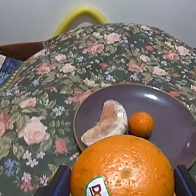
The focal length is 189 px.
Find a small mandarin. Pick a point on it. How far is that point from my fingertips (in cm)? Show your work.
Where the fingertips would meet: at (122, 169), depth ≈ 13.1 cm
Small mandarin: at (141, 123), depth ≈ 26.7 cm
Forward = object depth - fingertip depth = 26.7 - 13.1 = 13.6 cm
Right of the fingertips ≈ 2.5 cm
Down from the fingertips ≈ -3.0 cm
Straight-line distance = √(forward² + right² + down²) = √(13.6² + 2.5² + (-3.0)²) = 14.1 cm
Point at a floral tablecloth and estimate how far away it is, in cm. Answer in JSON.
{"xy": [6, 118], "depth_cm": 26.4}
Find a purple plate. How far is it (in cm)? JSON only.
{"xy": [171, 112], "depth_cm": 32.4}
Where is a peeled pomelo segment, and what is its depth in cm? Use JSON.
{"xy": [105, 120], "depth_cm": 27.8}
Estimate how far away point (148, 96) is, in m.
0.343
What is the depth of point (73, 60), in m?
0.510
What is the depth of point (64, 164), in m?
0.229
